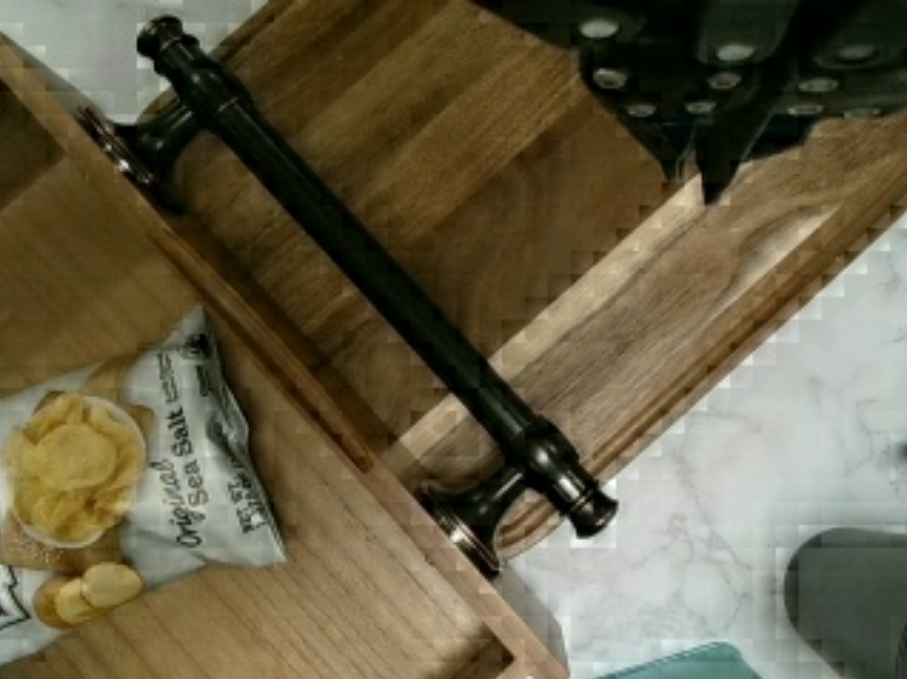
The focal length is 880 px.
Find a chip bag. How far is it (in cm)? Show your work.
Pixel: (86, 492)
Edges: (21, 395), (106, 610)
Size in pixels = sqrt((106 - 21)**2 + (610 - 395)**2) = 231 px
True size ~ 10.7 cm
Distance from the camera = focal length * true size / size in pixels = 880 * 10.7 / 231 = 40.8 cm
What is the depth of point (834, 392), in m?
0.477
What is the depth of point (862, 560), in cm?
38.9
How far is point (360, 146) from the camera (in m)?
0.473
